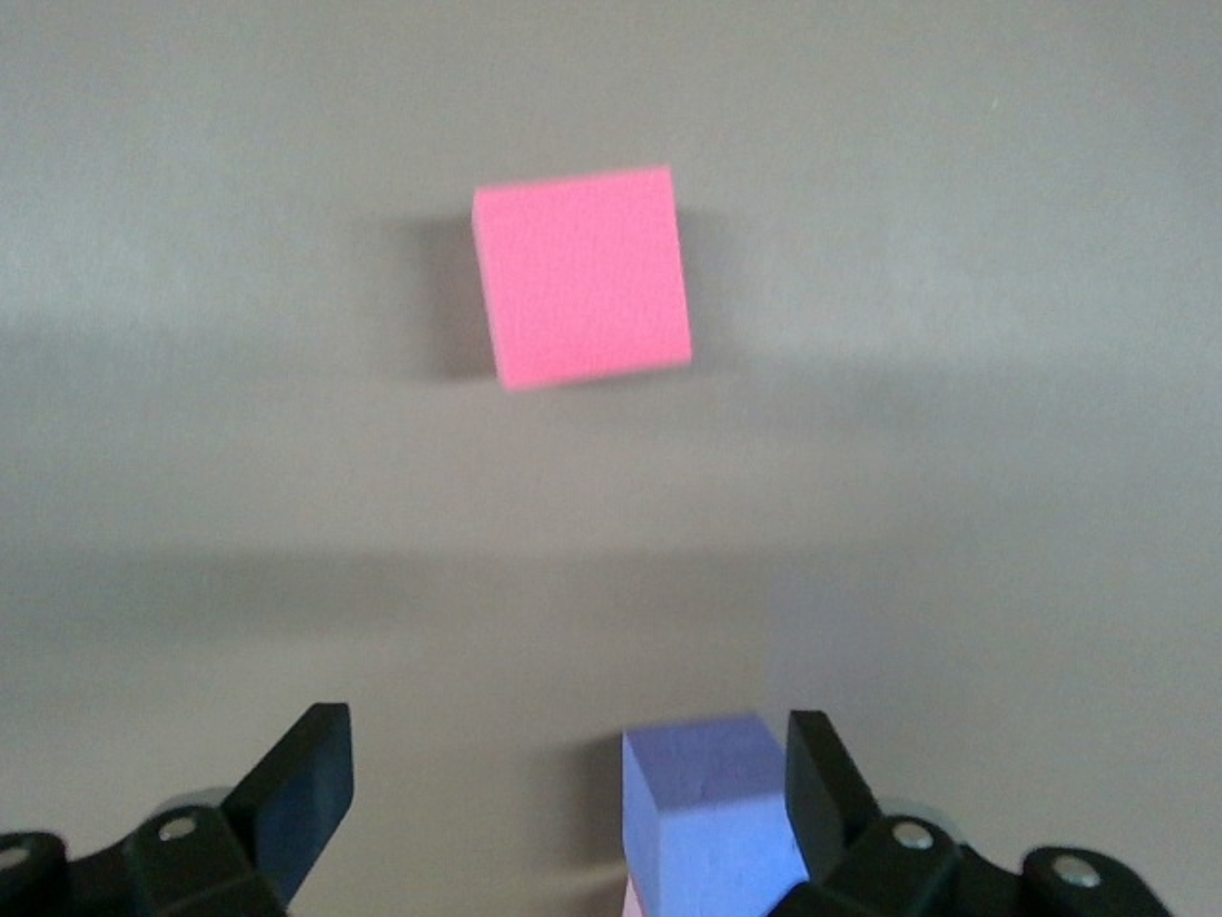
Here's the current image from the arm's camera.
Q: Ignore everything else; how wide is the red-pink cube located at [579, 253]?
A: It's about 61 millimeters across.
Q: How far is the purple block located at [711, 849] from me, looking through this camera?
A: Roughly 266 millimeters.
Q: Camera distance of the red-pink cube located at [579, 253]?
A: About 222 millimeters from the camera.
